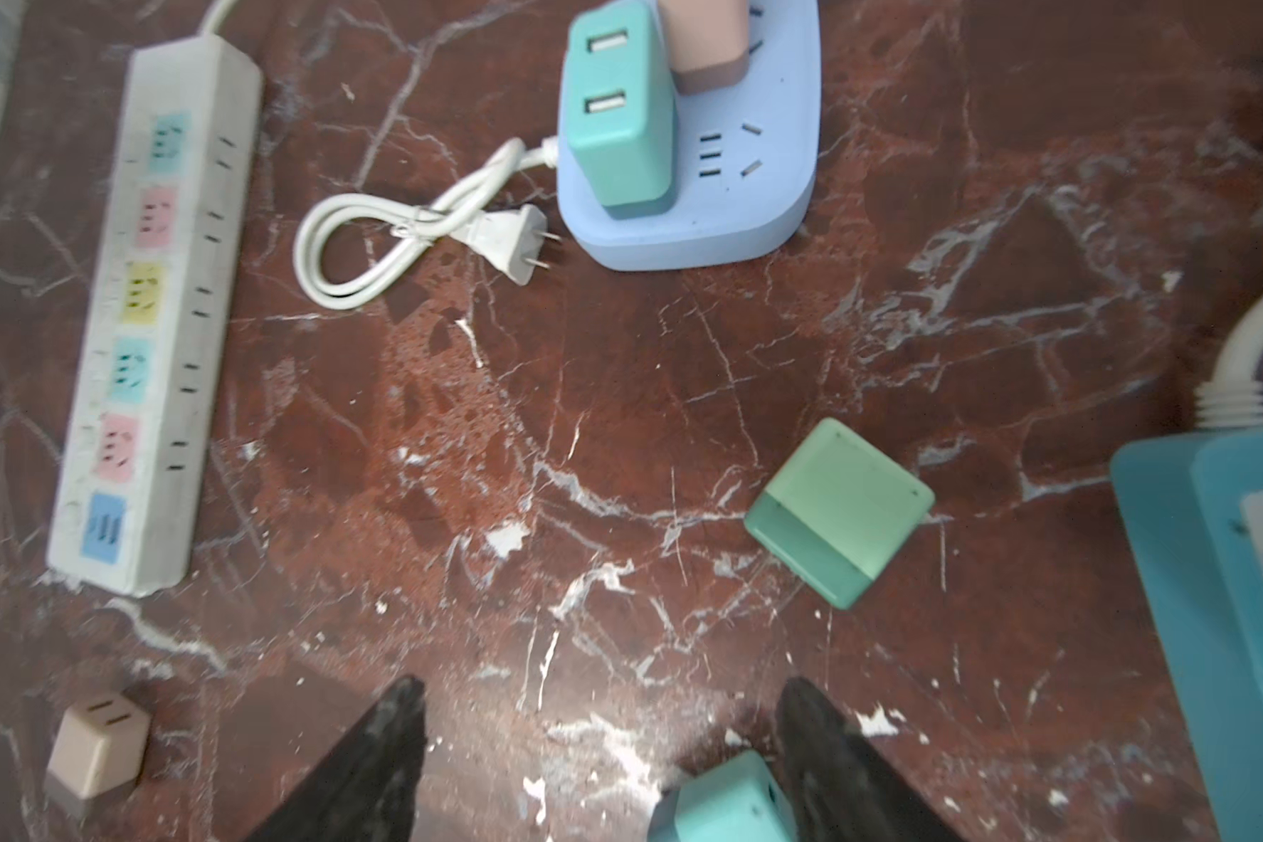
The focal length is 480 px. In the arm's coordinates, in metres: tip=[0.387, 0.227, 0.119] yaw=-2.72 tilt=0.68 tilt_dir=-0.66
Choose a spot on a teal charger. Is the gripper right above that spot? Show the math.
Teal charger: at (615, 87)
Where the gripper would land: (683, 590)
Error right in the picture ~ -0.004 m
Error up in the picture ~ 0.148 m
Picture right, in the arm's axes = (cos(yaw), sin(yaw)) = (cos(-2.72), sin(-2.72)) = (-0.912, -0.409)
Picture up, in the arm's axes = (-sin(yaw), cos(yaw)) = (0.409, -0.912)
Move = error right * picture right + error up * picture up = -0.004 * (-0.912, -0.409) + 0.148 * (0.409, -0.912) = (0.064, -0.133) m
Goal = tip + move = (0.387, 0.227) + (0.064, -0.133) = (0.451, 0.094) m
Distance to move = sqrt(0.064**2 + (-0.133)**2) = 0.148 m
Lined up (within 0.02 m)? 0.148 >= 0.02, so no
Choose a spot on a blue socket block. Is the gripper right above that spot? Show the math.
Blue socket block: at (107, 507)
Where the gripper would land: (683, 590)
Error right in the picture ~ -0.317 m
Error up in the picture ~ 0.029 m
Picture right, in the arm's axes = (cos(yaw), sin(yaw)) = (cos(-2.72), sin(-2.72)) = (-0.912, -0.409)
Picture up, in the arm's axes = (-sin(yaw), cos(yaw)) = (0.409, -0.912)
Move = error right * picture right + error up * picture up = -0.317 * (-0.912, -0.409) + 0.029 * (0.409, -0.912) = (0.301, 0.103) m
Goal = tip + move = (0.387, 0.227) + (0.301, 0.103) = (0.688, 0.330) m
Distance to move = sqrt(0.301**2 + 0.103**2) = 0.318 m
Lined up (within 0.02 m)? 0.318 >= 0.02, so no
